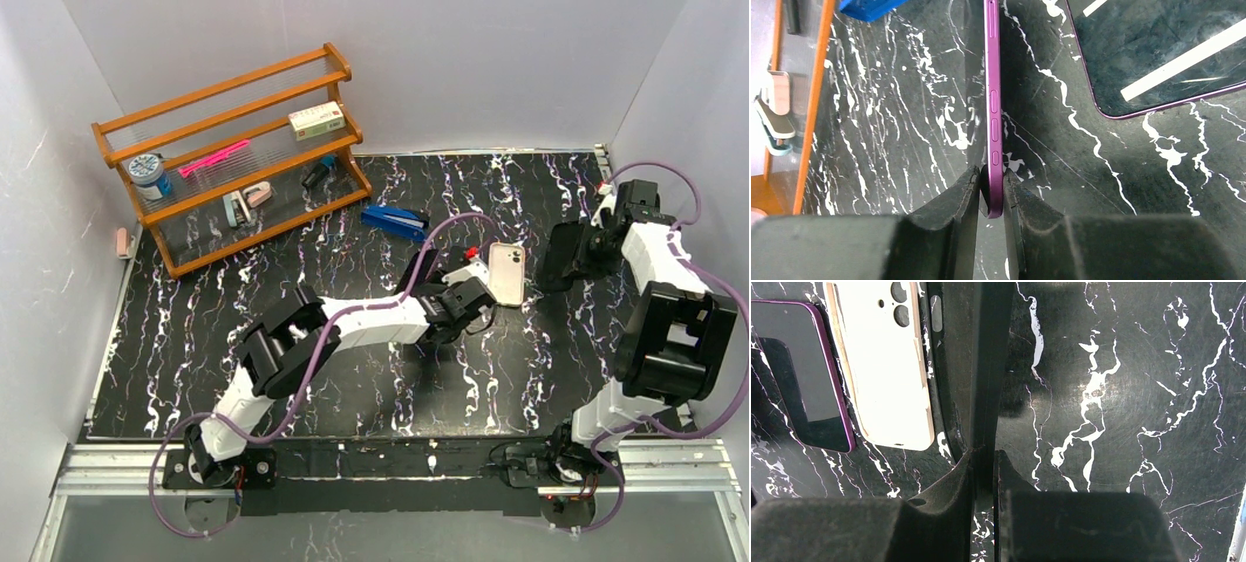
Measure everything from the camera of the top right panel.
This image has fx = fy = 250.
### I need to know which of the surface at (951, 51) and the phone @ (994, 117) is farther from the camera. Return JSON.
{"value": "surface at (951, 51)"}

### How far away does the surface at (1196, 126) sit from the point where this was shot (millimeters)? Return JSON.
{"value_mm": 120}

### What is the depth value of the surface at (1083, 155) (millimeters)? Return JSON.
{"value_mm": 153}

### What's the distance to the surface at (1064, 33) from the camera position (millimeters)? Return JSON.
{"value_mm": 153}

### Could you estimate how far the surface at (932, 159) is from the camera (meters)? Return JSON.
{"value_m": 0.236}

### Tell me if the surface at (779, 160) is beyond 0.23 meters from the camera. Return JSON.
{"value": true}

